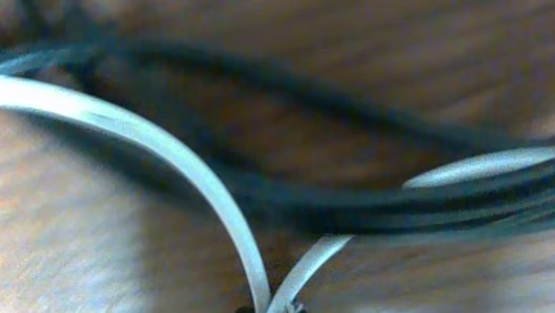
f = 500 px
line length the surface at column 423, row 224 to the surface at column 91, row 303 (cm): 6.7
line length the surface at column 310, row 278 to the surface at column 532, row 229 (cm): 4.0
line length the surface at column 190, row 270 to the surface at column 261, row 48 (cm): 4.4
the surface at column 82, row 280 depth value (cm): 9.8
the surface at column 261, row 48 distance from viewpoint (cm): 8.8
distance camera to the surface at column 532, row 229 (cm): 8.8
